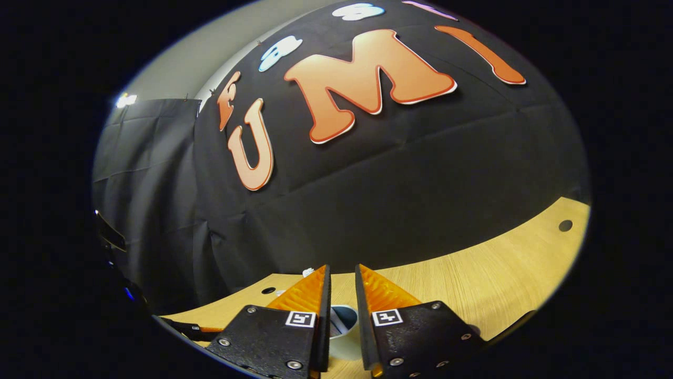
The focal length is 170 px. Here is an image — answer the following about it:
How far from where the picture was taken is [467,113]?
212 mm

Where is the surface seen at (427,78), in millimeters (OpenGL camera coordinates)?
(171, 256, -219)

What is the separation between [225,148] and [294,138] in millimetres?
422

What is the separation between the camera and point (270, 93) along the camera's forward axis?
0.394 meters

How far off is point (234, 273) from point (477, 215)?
3.020 feet

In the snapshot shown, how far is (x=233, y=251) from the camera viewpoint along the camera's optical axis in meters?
0.598

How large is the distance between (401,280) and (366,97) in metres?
0.443

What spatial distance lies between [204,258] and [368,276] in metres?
0.852

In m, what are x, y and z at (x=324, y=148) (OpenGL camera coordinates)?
(-0.034, 0.116, -0.362)

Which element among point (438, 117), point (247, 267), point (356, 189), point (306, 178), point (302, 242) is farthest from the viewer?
point (247, 267)

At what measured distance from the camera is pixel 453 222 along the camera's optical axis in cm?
28.3

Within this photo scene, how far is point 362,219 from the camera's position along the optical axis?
1.200ft

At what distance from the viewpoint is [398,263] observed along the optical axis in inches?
14.17

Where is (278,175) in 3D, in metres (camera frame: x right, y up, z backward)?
(-0.167, 0.059, -0.444)

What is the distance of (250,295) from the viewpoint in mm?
404

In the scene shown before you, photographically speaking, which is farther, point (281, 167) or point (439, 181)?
point (281, 167)

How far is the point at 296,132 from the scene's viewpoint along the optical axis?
15.05 inches

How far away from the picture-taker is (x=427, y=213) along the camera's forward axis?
0.303 m

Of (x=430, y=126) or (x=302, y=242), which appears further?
(x=302, y=242)

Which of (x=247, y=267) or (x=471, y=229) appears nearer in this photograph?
(x=471, y=229)

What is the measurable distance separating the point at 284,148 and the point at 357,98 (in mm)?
232

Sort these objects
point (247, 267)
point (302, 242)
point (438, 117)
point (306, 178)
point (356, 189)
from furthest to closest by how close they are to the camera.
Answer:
1. point (247, 267)
2. point (302, 242)
3. point (306, 178)
4. point (356, 189)
5. point (438, 117)

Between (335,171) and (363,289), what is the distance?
0.297 meters
